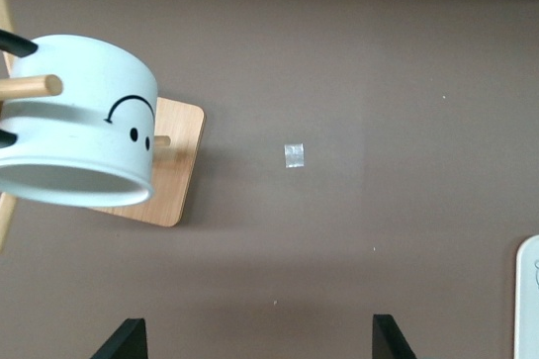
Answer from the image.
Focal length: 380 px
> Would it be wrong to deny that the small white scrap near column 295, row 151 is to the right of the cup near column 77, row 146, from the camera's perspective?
Yes
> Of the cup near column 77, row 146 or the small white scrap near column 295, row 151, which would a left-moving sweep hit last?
The cup
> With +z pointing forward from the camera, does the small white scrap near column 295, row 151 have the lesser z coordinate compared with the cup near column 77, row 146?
No
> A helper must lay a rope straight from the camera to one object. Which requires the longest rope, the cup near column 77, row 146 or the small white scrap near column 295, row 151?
The small white scrap
